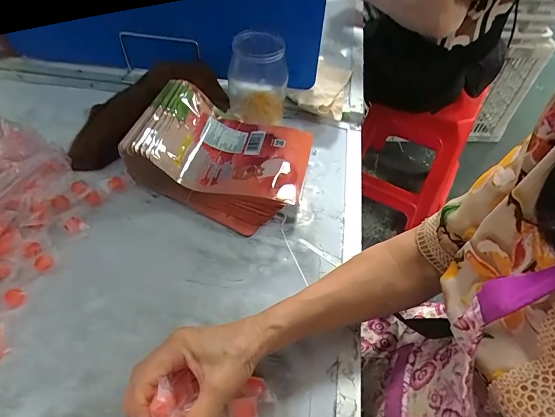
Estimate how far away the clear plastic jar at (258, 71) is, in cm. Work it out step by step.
Edges: (264, 31), (251, 124)
Real size ≈ 15.2 cm
Size in pixels = √((264 - 251)² + (124 - 31)²) = 94 px
Focal length ≈ 360 px
Depth = focal length × real size / size in pixels = 360 × 15.2 / 94 = 58.2 cm
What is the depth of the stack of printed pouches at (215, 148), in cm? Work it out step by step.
Edges: (133, 125), (300, 196)
Real size ≈ 26.7 cm
Size in pixels = √((300 - 133)² + (196 - 125)²) = 181 px
Depth = focal length × real size / size in pixels = 360 × 26.7 / 181 = 53.1 cm
